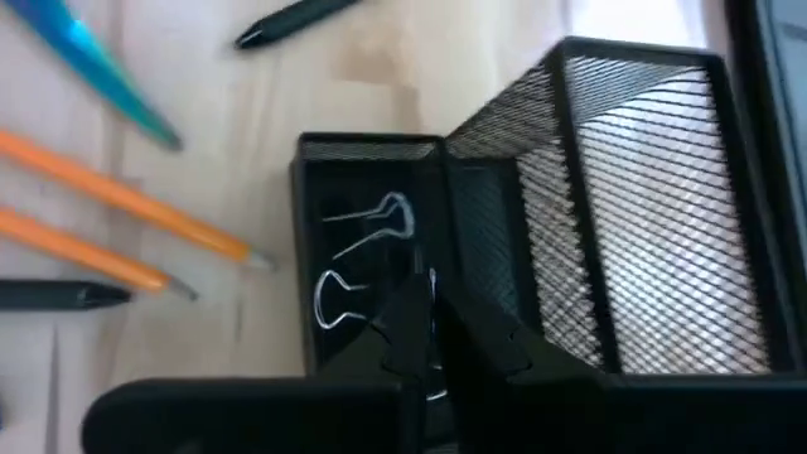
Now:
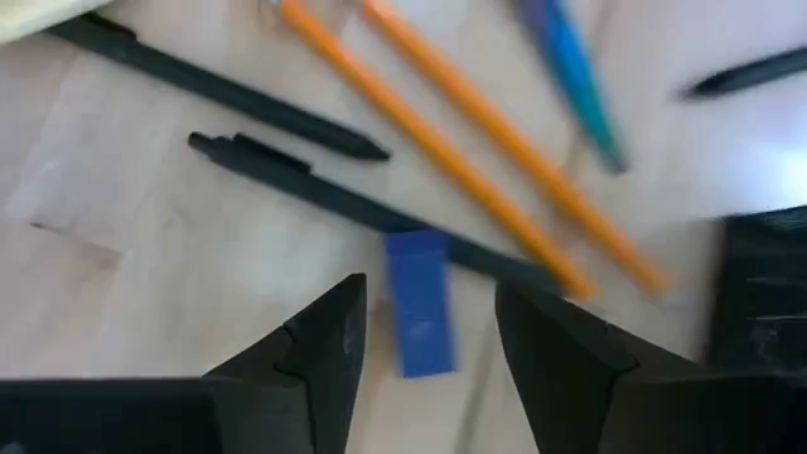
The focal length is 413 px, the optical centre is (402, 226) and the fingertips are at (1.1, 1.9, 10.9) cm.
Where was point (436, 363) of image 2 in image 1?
out of view
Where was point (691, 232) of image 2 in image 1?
[270, 181]
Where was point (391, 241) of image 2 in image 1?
out of view
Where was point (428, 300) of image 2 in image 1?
out of view
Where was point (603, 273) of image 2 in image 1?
[181, 259]
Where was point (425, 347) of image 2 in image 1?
out of view
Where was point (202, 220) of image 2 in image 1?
out of view
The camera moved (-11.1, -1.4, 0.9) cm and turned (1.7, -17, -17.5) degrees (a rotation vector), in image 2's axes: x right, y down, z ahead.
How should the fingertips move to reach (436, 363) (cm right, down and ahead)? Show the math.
In image 1: out of view, so can't triangulate
Depth by eye ≈ 13.9 cm
Right of the camera = (x - centre x) × depth / focal length = (436 - 402) × 13.9 / 413 = 1.1 cm
Down from the camera = (y - centre y) × depth / focal length = (363 - 226) × 13.9 / 413 = 4.6 cm
From the fingertips = (right, down, depth) - fingertips = (1.1, 4.6, 13.9) - (1.1, 1.9, 10.9) = (0.0, 2.7, 3.0) cm
Would the fingertips close on that exact spot? no
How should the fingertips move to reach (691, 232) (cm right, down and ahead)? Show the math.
In image 1: (270, 181)
Lens distortion: small
Corrected for the turn = (270, 181) rotated by (-1.7, 17, 17.5) degrees = (412, 177)
Disparity in x = 412 - 691 = -279 px
Pixels from centre = 412 - 402 = 10 px
Depth = (focal length × move right - pixels from centre × move ahead) / disparity = (413 × (-11.1) - 10 × 0.9) / (-279) = (-4584.3 - 9) / (-279) = -4593.3 / (-279) = 16.5 cm
Right of the camera ≈ 11.7 cm
Down from the camera ≈ 0.2 cm
From the fingertips = (right, down, depth) - fingertips = (11.7, 0.2, 16.5) - (1.1, 1.9, 10.9) = (10.6, -1.7, 5.6) cm
Would the fingertips close on that exact spot? no
